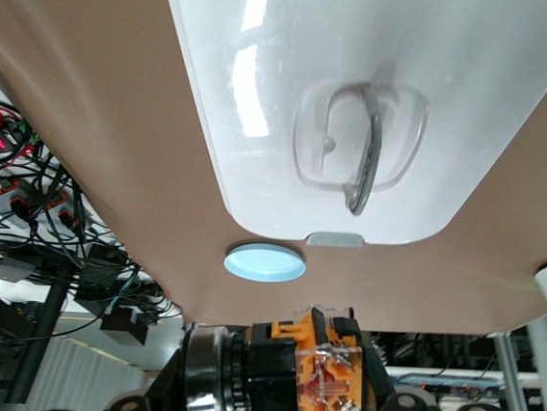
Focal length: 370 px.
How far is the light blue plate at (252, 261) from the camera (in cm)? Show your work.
Actual span ≈ 18.3 cm
Opposite edges: (224, 262), (304, 262)
Span in pixels = 304 - 224 = 80 px
Depth = focal length · actual span / span in pixels = 370 · 18.3 / 80 = 84.6 cm
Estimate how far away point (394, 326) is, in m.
1.320
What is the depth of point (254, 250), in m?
0.799
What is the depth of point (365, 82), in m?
0.243
